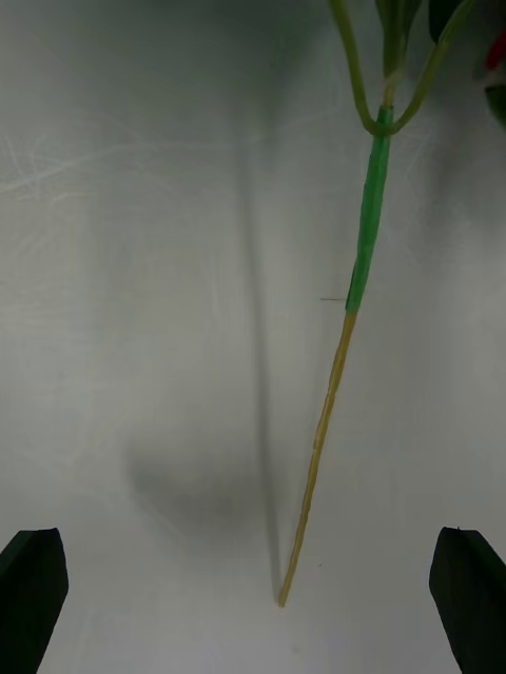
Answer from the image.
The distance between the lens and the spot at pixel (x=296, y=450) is 151 millimeters.
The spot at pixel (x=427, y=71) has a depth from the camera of 118 millimeters.
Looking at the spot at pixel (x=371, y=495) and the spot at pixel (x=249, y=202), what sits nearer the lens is the spot at pixel (x=249, y=202).
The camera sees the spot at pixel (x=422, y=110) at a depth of 122 millimeters.
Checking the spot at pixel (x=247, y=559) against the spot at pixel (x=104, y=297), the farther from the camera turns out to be the spot at pixel (x=247, y=559).
